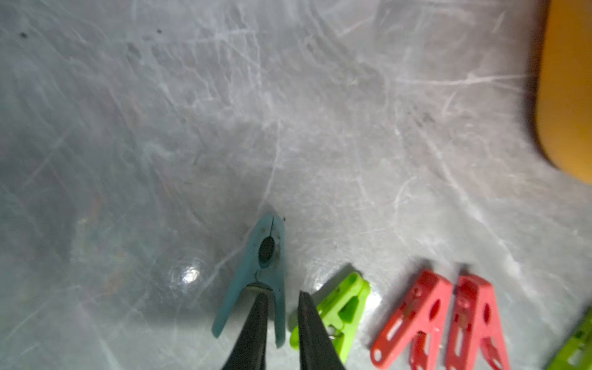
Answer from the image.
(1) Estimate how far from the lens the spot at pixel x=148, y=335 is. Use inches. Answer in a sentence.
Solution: The camera sees the spot at pixel x=148, y=335 at a depth of 4.1 in.
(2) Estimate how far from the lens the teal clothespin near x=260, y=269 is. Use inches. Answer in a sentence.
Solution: The camera sees the teal clothespin near x=260, y=269 at a depth of 4.0 in.
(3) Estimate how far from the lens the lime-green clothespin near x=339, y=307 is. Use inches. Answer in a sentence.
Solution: The camera sees the lime-green clothespin near x=339, y=307 at a depth of 4.1 in.
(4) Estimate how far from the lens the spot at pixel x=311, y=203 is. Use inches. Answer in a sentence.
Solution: The camera sees the spot at pixel x=311, y=203 at a depth of 4.2 in.
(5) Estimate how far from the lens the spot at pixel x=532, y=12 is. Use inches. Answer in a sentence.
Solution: The camera sees the spot at pixel x=532, y=12 at a depth of 4.4 in.
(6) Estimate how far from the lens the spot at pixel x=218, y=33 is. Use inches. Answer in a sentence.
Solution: The camera sees the spot at pixel x=218, y=33 at a depth of 3.9 in.
